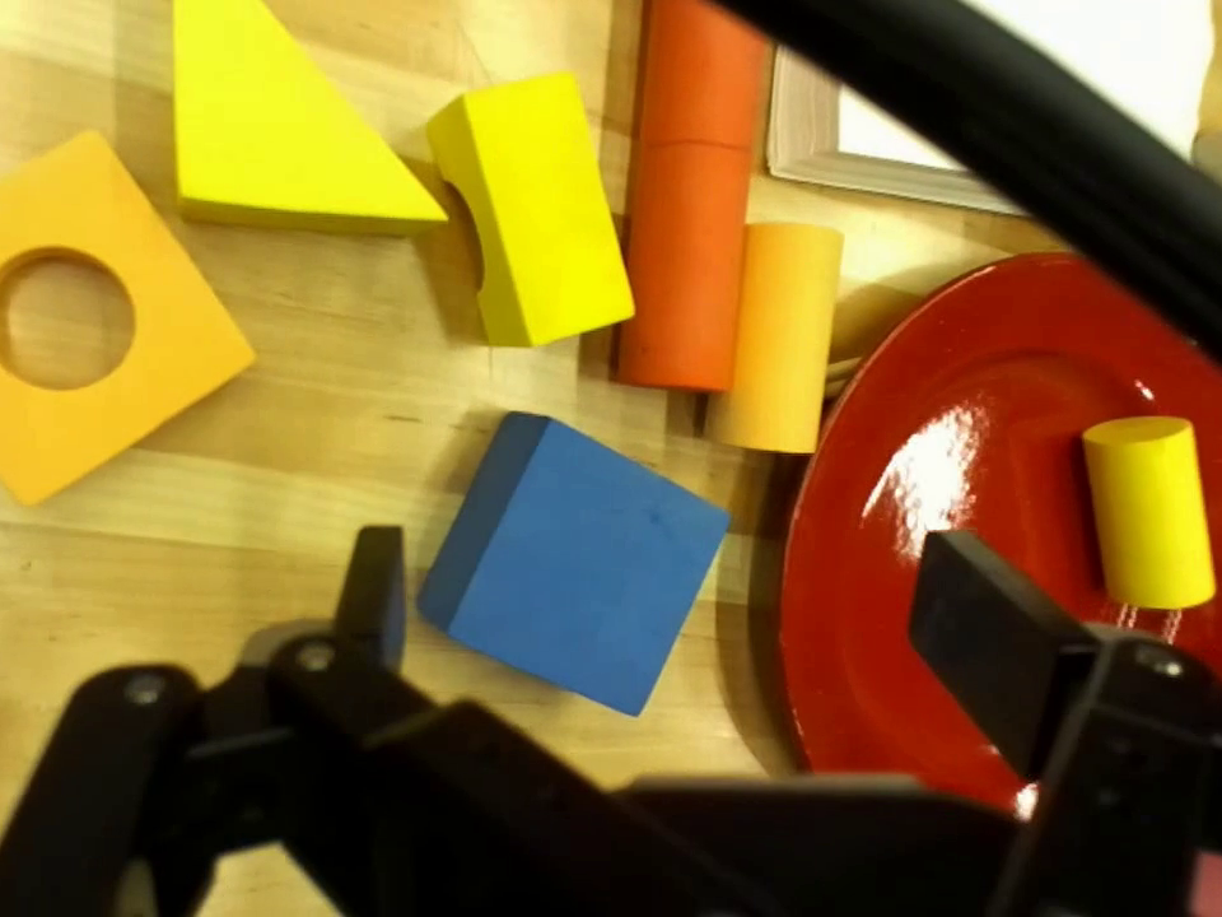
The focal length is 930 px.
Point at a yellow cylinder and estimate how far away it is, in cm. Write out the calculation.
Pixel: (1151, 516)
Endpoints: (1135, 418), (1164, 608)
Size in the image = sqrt((1164 - 1135)**2 + (608 - 418)**2) = 192 px
Actual size ~ 8.4 cm
Distance from the camera = focal length * actual size / size in the image = 930 * 8.4 / 192 = 40.7 cm
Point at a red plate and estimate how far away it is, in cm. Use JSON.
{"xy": [858, 611], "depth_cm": 38.6}
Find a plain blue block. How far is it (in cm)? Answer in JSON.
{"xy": [584, 567], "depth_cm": 29.8}
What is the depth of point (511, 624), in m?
0.292
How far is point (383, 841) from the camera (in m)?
0.095
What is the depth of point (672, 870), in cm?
7.2
